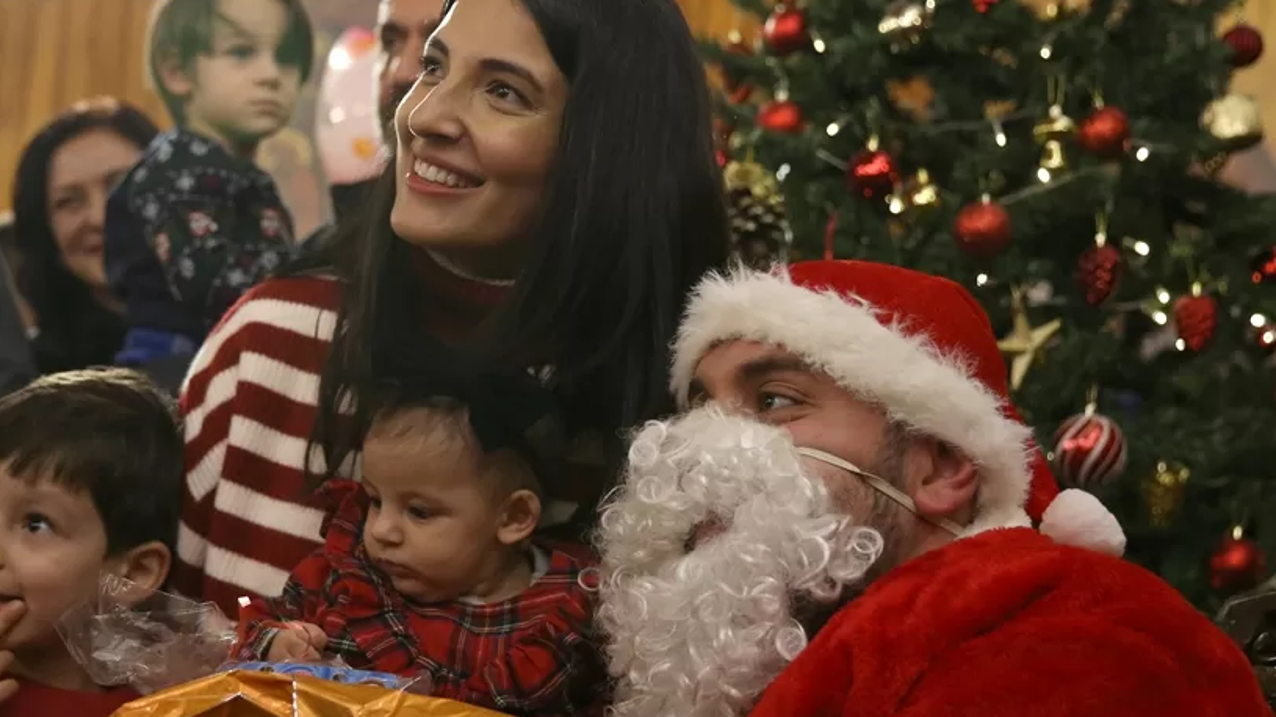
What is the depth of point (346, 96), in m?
3.723
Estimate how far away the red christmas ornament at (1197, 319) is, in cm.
321.7
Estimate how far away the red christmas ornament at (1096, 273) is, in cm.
322.1
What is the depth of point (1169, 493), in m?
3.084
